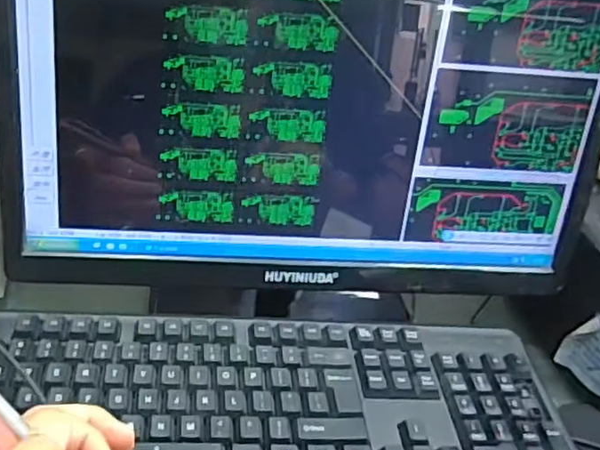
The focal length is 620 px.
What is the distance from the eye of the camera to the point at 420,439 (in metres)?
0.436

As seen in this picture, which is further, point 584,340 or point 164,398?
point 584,340

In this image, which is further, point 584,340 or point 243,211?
point 584,340

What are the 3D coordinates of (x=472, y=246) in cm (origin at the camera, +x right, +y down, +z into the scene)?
(13.5, 1.6, 50.8)

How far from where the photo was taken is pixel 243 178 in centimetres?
45.0

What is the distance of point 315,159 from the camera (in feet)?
1.477

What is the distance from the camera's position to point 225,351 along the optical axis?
0.457 meters

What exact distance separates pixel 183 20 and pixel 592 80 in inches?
11.63

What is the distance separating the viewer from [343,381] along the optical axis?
1.502ft

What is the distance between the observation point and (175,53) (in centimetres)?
40.2

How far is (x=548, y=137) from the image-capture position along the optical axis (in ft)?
1.559

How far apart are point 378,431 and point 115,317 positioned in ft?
0.667

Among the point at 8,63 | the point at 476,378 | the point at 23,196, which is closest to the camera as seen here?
the point at 8,63

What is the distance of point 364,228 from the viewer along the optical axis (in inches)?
29.67

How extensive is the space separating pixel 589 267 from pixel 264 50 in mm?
309

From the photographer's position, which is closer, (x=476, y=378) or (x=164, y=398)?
(x=164, y=398)

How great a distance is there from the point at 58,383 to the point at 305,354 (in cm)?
17.4

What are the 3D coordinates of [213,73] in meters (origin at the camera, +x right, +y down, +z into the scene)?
(-0.059, -0.103, 0.412)

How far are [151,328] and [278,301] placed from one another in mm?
144

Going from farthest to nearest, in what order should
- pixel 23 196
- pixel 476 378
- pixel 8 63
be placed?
pixel 476 378, pixel 23 196, pixel 8 63

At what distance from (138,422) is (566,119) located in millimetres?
369

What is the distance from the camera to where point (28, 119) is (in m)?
0.405

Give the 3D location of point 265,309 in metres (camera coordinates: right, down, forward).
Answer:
(-0.033, 0.076, 0.569)
